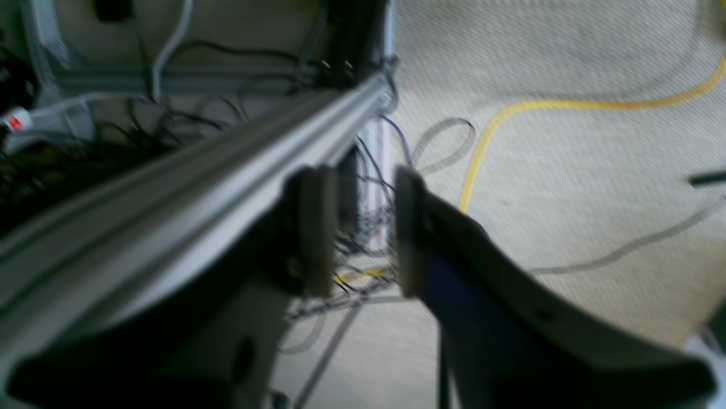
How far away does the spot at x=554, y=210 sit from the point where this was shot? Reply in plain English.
The z-distance from the camera to the spot at x=554, y=210 is 71.1 cm.
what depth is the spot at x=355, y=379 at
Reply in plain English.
Measured from the camera, the spot at x=355, y=379 is 123.5 cm away.
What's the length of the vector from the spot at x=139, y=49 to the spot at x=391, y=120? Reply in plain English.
Between the spot at x=139, y=49 and the spot at x=391, y=120, the distance is 64.6 cm.
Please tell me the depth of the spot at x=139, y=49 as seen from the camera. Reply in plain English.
Looking through the camera, the spot at x=139, y=49 is about 75.7 cm away.
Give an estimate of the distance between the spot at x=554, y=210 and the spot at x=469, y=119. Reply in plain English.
The actual distance between the spot at x=554, y=210 and the spot at x=469, y=119 is close to 29.3 cm.
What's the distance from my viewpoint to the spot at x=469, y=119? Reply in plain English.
By my estimate, the spot at x=469, y=119 is 65.8 cm from the camera.
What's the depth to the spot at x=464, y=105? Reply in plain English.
The spot at x=464, y=105 is at a depth of 64.7 cm.
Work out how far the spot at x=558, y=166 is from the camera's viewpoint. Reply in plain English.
The depth of the spot at x=558, y=166 is 66.4 cm.
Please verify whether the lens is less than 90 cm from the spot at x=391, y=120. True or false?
true
